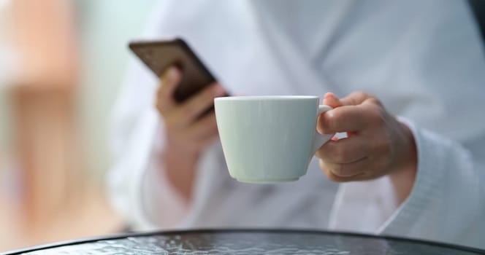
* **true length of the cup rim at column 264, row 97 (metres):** 0.079
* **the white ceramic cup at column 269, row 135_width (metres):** 0.087
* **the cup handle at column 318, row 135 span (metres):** 0.043
